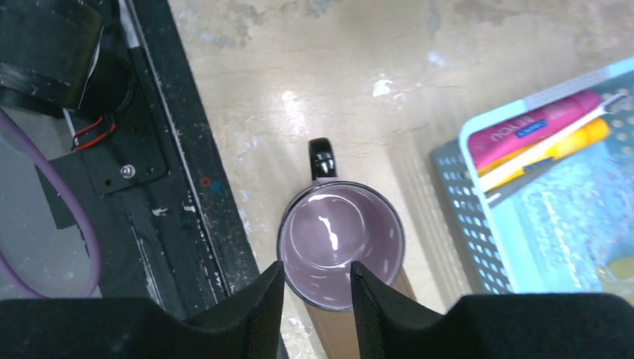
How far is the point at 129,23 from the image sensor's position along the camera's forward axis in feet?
1.071

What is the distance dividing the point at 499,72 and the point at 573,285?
248mm

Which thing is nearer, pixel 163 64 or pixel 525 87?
pixel 163 64

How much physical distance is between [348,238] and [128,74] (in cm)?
26.5

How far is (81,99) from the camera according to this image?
0.220m

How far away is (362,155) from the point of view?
1.115 feet

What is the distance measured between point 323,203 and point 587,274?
0.308 metres

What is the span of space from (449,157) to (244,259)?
226 mm

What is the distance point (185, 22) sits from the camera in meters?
0.328

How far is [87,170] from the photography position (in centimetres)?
31.1

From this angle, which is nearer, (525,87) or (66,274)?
(66,274)

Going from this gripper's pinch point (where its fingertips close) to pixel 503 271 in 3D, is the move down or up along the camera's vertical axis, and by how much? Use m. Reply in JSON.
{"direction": "down", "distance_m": 0.037}

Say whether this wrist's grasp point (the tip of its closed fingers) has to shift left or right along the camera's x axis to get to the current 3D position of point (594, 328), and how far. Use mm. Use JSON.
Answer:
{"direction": "right", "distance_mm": 30}

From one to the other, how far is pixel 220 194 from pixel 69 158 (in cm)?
14.6

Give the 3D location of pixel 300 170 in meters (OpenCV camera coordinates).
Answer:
(-0.023, -0.014, 0.335)

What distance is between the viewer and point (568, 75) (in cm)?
35.9

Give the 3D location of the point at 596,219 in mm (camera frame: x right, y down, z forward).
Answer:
(302, 40, 354)

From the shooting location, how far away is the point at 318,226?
0.300 meters

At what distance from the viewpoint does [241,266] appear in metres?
0.335

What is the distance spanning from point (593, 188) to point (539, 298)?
421mm

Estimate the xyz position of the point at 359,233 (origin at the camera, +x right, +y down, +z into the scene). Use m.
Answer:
(0.033, 0.045, 0.292)

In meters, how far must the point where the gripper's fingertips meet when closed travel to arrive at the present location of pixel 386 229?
0.107

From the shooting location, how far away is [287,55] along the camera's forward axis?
0.335m

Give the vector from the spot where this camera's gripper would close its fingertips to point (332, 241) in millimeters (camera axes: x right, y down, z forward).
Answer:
(11, 17, 154)

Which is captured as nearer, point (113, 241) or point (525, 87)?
point (113, 241)
